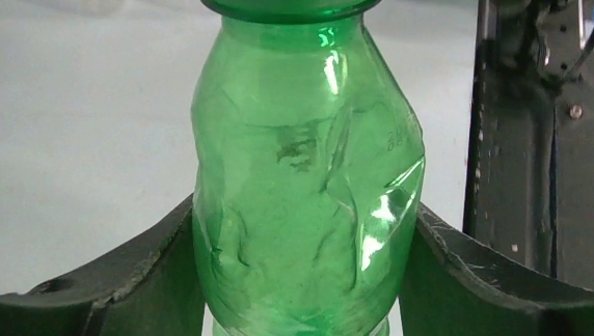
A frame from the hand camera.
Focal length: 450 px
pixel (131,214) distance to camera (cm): 34
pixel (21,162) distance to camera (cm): 36
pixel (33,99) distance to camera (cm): 38
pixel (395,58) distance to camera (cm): 38
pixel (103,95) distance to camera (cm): 38
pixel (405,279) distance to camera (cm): 12
